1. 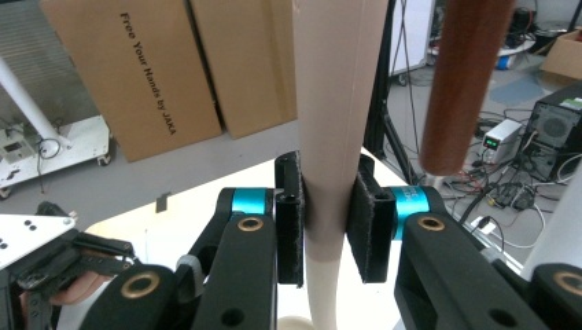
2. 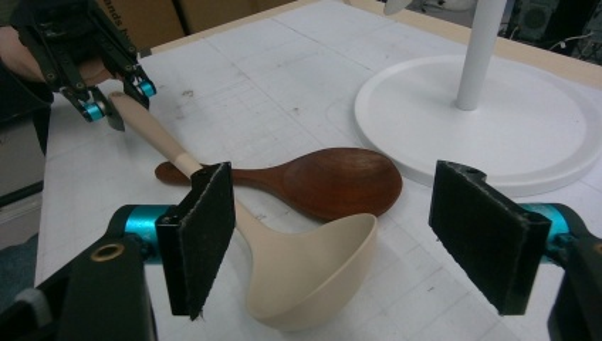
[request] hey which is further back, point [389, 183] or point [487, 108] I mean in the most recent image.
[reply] Point [487, 108].
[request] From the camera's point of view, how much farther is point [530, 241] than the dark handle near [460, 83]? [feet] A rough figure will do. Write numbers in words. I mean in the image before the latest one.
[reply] Three feet.
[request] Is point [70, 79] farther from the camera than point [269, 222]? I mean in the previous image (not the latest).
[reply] Yes.
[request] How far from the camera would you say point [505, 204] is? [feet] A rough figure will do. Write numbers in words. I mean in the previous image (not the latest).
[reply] Four feet.
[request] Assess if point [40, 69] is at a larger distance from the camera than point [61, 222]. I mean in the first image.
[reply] Yes.
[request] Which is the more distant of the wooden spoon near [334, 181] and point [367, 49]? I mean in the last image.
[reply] Point [367, 49].
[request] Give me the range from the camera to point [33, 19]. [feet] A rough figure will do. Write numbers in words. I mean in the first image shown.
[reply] Seven feet.
